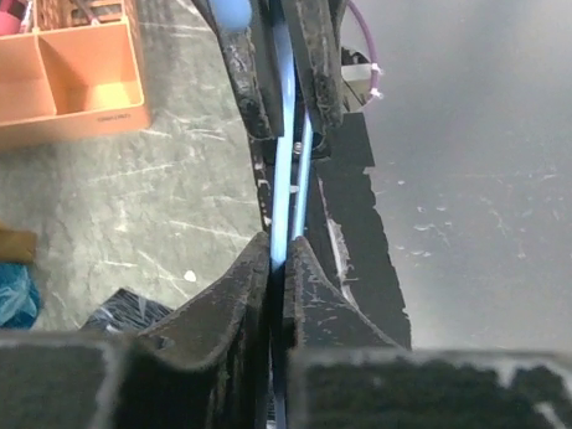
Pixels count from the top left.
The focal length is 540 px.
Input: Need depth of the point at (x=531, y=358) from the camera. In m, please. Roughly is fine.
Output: 0.03m.
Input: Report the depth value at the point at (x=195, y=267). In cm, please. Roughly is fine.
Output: 50cm.
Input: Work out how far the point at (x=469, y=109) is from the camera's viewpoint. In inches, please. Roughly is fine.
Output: 23in.
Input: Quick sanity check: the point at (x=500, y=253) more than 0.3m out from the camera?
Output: Yes.
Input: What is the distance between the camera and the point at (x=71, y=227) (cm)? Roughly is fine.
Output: 51cm.
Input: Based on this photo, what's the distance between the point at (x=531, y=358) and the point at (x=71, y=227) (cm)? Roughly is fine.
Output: 52cm.
